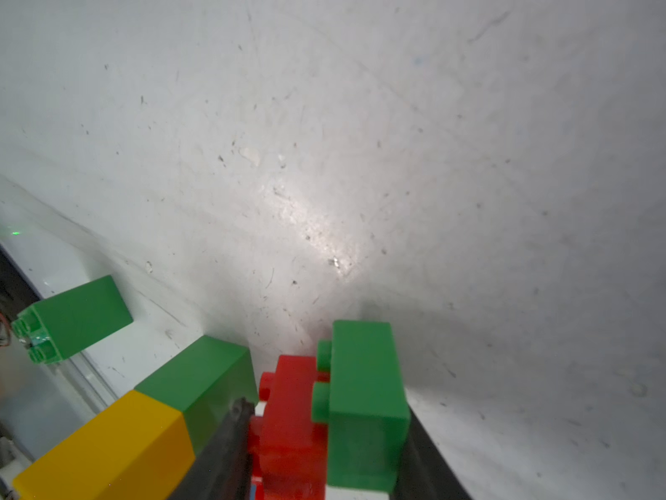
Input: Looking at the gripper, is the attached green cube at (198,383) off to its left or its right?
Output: left
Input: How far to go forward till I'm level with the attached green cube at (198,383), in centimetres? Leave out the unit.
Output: 2.0
